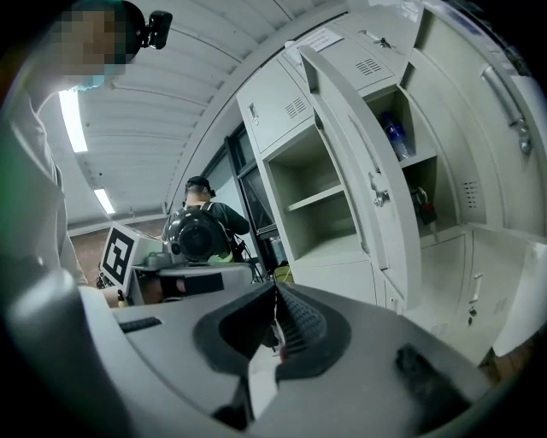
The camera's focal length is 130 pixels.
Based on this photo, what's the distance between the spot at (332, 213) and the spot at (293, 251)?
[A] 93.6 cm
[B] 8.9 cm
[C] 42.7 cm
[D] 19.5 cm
[C]
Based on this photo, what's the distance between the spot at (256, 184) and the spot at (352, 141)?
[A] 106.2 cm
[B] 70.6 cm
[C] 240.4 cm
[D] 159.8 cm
[D]
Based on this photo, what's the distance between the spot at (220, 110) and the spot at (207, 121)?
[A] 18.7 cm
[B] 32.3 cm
[B]
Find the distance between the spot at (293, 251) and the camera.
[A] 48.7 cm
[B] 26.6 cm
[A]
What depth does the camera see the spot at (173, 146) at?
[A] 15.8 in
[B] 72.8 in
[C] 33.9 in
[B]
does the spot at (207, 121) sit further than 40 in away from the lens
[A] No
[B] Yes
[B]
